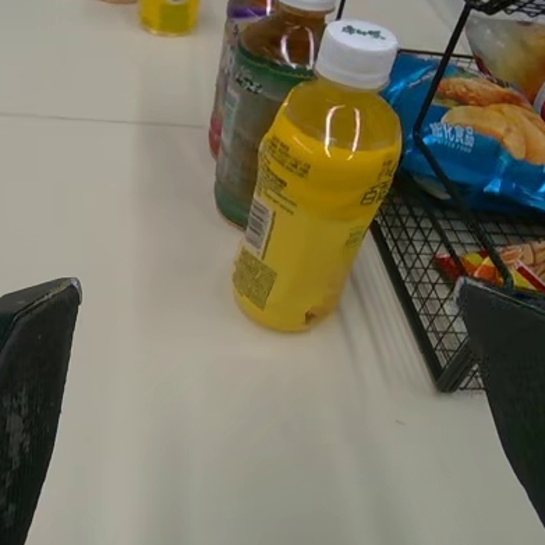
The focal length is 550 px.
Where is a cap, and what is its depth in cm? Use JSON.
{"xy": [356, 57], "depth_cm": 21.3}
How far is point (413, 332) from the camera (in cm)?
30.8
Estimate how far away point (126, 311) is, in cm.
29.3
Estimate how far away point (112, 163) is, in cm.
38.8
